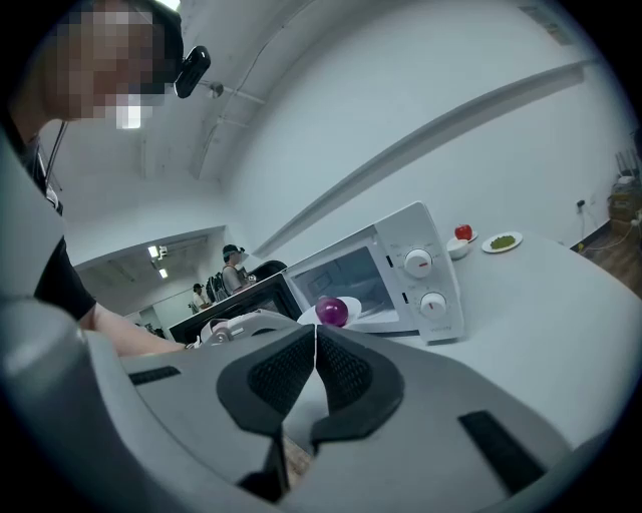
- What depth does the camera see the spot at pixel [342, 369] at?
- Approximately 0.07 m
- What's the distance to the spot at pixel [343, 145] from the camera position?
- Approximately 1.15 m
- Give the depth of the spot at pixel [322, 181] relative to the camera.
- Approximately 1.37 m
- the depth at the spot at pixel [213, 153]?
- Approximately 1.87 m
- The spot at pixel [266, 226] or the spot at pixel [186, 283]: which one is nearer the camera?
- The spot at pixel [266, 226]
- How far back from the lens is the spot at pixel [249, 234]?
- Approximately 2.32 m
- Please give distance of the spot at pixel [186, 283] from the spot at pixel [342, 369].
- Approximately 5.82 m
